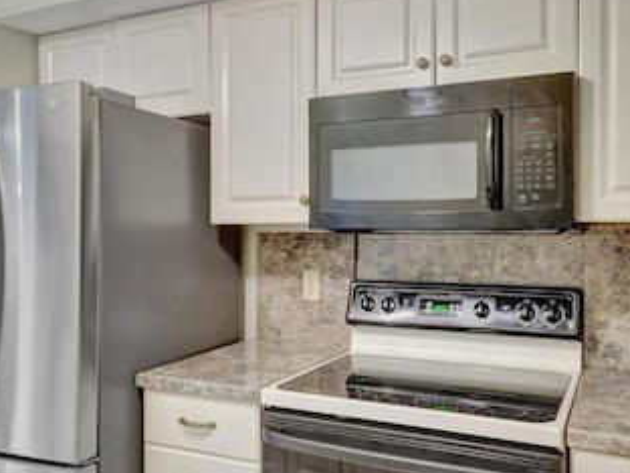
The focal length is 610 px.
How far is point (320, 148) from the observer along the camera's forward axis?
186 cm

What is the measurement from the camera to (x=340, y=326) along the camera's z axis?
224 cm

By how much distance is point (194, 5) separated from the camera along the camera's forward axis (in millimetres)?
2132

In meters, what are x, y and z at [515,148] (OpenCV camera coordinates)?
(0.54, -0.23, 1.58)

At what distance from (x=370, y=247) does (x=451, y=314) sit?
38 cm

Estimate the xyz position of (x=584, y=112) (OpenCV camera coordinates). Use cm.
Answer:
(72, -33, 157)

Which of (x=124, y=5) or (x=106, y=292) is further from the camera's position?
(x=124, y=5)

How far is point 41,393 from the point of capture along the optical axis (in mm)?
1742

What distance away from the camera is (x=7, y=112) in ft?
5.82

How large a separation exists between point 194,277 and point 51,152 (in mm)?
621

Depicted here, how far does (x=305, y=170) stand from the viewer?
1.93 m

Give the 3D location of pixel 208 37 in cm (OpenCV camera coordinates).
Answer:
(-36, -69, 210)

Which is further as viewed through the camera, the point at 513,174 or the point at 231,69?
the point at 231,69

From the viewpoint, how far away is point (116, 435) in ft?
5.88

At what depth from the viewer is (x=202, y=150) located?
6.97ft

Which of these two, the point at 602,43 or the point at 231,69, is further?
the point at 231,69

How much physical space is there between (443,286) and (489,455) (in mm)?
713

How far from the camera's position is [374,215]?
5.82 ft

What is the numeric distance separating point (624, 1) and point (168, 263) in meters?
1.52

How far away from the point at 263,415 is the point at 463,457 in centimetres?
55

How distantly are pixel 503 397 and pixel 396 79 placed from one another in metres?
0.94
